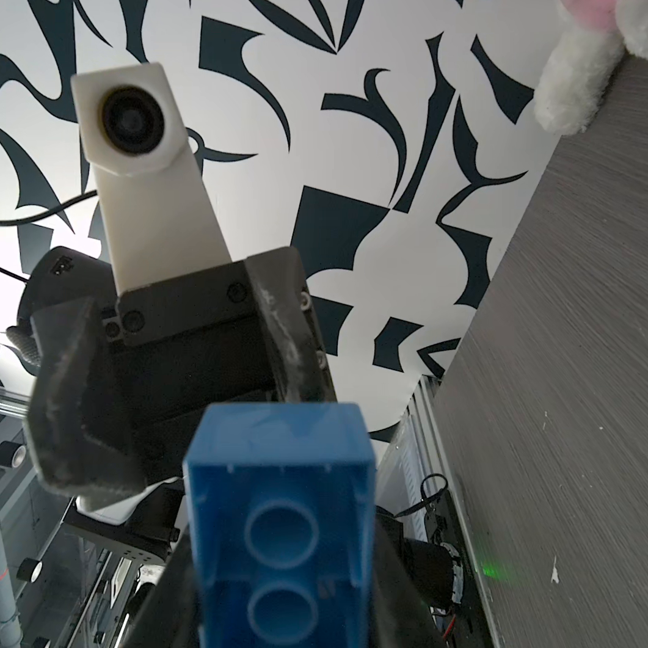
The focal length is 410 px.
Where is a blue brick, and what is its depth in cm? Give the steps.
Position in the image: (280, 463)
Edges: (192, 535), (372, 535)
Size in pixels = 372 - 192 = 180 px
True size ≈ 3.1 cm
Depth = focal length × true size / size in pixels = 410 × 3.1 / 180 = 7.1 cm
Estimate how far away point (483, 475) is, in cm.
49.6
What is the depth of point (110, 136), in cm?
13.9
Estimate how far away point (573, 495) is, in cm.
35.4
